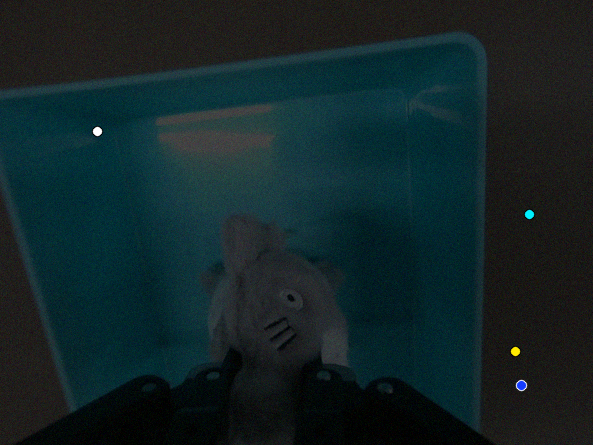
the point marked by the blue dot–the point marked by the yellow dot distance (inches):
1.3
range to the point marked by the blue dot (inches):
12.3
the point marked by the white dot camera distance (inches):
9.9
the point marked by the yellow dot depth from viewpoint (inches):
12.1
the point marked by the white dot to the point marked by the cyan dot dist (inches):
12.9
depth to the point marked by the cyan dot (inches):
10.9
